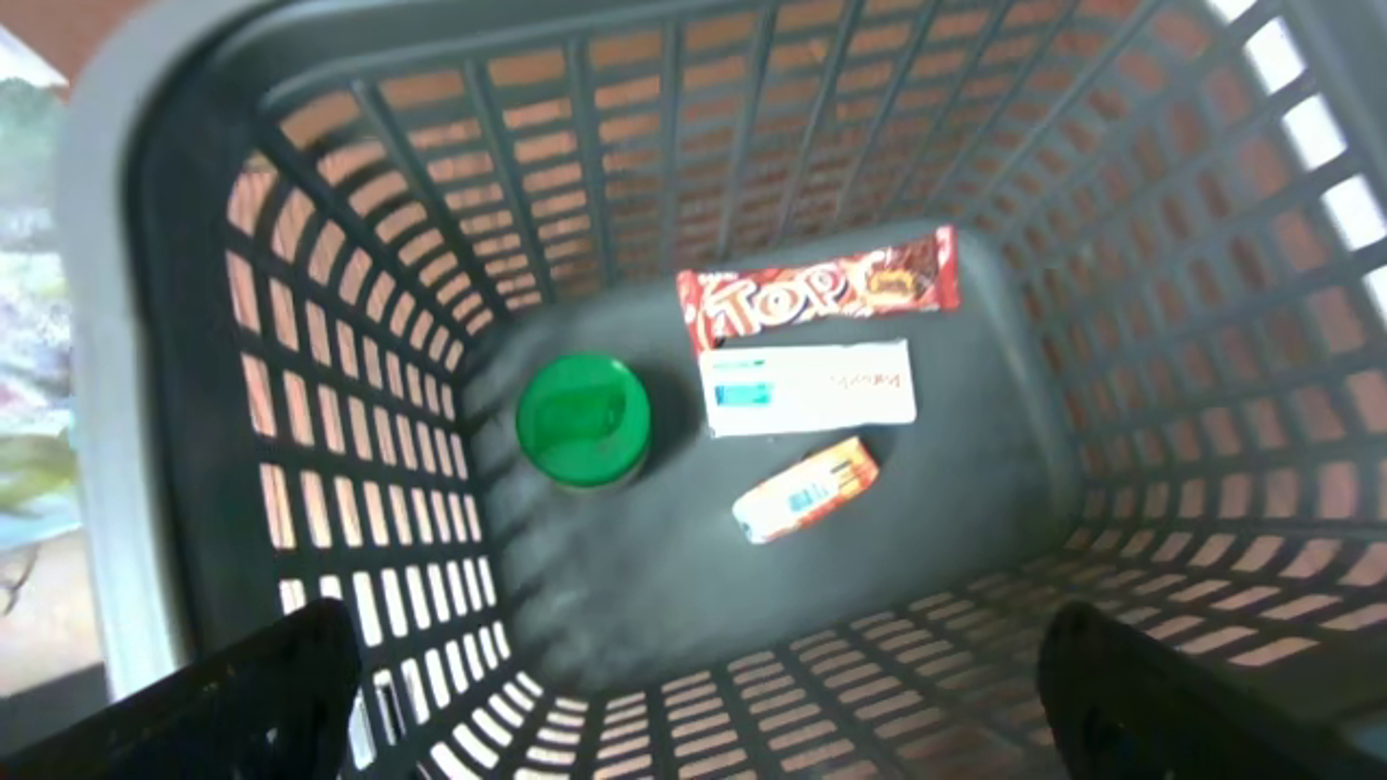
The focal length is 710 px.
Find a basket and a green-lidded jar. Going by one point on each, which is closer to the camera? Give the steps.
Basket: pixel (397, 191), depth ≈ 28.7 cm
Green-lidded jar: pixel (586, 401), depth ≈ 34.7 cm
Compare the depths: 28.7 < 34.7
Closer: basket
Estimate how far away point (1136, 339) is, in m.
0.372
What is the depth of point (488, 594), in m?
0.378
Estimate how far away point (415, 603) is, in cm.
28.8
